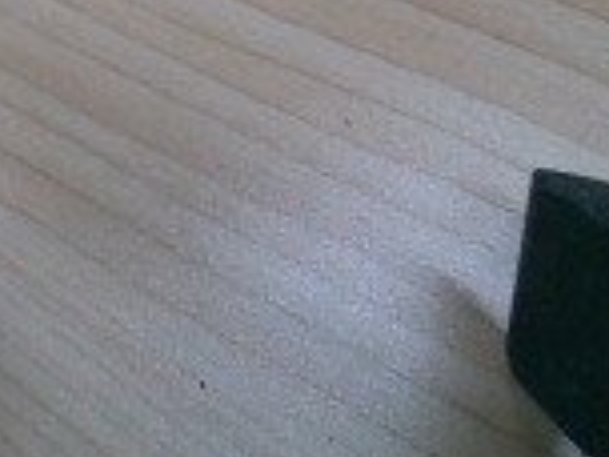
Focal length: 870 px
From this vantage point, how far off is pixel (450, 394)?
That's 4.3 inches.

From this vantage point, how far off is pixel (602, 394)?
That's 3.3 inches.

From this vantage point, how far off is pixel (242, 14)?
That's 5.0 inches.

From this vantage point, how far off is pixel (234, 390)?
That's 4.1 inches.

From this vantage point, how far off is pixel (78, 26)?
That's 4.7 inches.

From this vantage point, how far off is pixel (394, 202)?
That's 4.6 inches.

